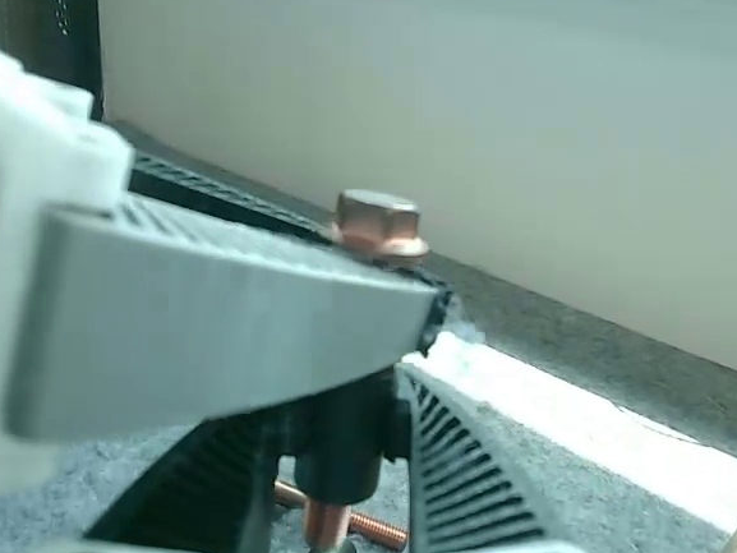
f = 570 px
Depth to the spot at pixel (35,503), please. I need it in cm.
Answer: Roughly 25 cm.
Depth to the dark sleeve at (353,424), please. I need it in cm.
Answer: Roughly 11 cm.
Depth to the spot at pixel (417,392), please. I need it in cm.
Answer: Roughly 12 cm.
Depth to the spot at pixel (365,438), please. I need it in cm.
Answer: Roughly 12 cm.
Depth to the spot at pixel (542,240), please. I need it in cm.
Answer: Roughly 49 cm.
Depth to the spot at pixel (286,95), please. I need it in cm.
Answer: Roughly 58 cm.
